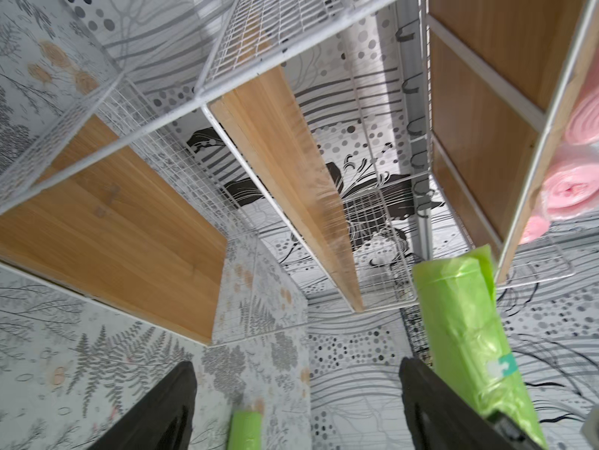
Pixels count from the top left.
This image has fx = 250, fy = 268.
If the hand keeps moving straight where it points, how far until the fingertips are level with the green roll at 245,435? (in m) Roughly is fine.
0.15 metres
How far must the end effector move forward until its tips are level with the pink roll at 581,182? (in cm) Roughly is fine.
11 centimetres
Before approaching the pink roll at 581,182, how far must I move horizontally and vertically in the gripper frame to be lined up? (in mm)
Right by 201 millimetres and up by 34 millimetres
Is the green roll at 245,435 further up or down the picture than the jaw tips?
Down
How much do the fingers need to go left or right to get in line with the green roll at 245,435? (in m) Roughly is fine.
Left by 0.08 metres
